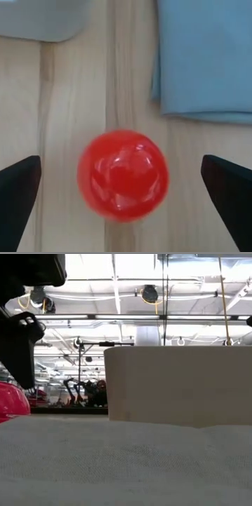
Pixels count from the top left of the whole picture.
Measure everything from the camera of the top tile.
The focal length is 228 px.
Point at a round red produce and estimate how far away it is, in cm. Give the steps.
Location: (121, 173)
Opposite edges: (102, 134), (143, 216)
Size in pixels = sqrt((143 - 102)**2 + (216 - 134)**2) = 92 px
Real size ~ 5.3 cm
Depth = focal length * real size / size in pixels = 228 * 5.3 / 92 = 13.1 cm
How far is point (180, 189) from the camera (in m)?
0.166
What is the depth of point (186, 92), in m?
0.160
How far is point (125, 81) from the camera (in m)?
0.170
